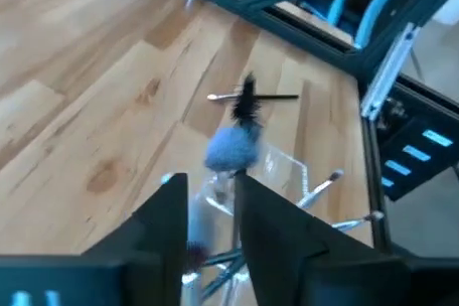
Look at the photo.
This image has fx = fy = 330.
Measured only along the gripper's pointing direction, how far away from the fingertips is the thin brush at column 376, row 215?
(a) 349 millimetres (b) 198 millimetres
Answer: b
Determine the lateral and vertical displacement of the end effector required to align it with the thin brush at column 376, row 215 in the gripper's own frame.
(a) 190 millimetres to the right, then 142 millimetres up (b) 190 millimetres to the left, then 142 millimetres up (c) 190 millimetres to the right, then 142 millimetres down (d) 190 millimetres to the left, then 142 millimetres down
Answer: c
